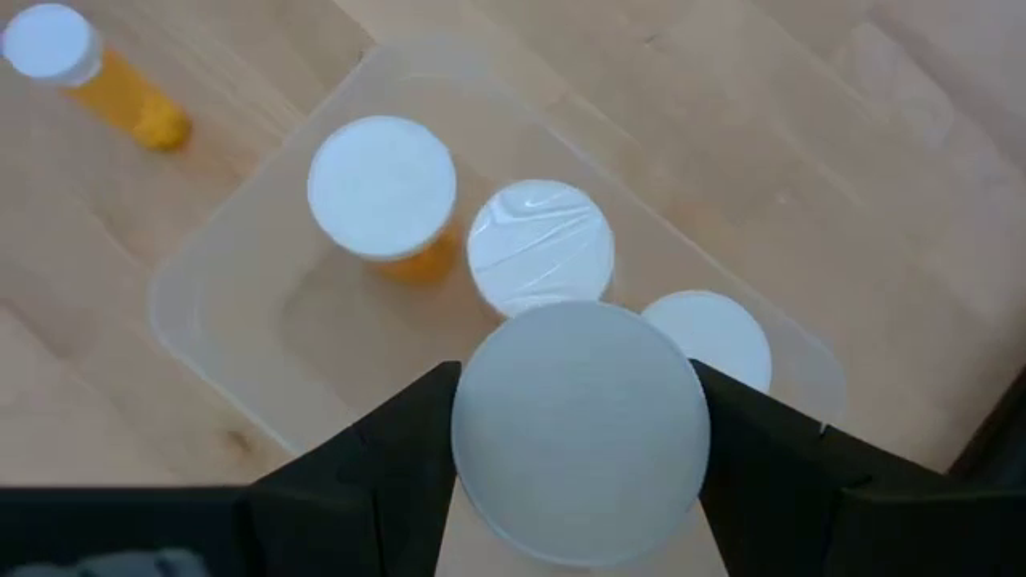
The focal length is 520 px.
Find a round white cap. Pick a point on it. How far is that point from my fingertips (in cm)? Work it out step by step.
Where the fingertips would meet: pixel (566, 379), depth ~ 10.9 cm
Round white cap: pixel (582, 411), depth ~ 8.7 cm
Ahead = object depth - fingertip depth = 8.7 - 10.9 = -2.2 cm
Right of the fingertips ~ 0.1 cm
Down from the fingertips ~ 0.2 cm
Total distance = sqrt(ahead**2 + right**2 + down**2) = sqrt((-2.2)**2 + 0.1**2 + 0.2**2) = 2.2 cm
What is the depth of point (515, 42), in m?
0.233
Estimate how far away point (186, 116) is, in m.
0.220
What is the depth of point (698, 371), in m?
0.097
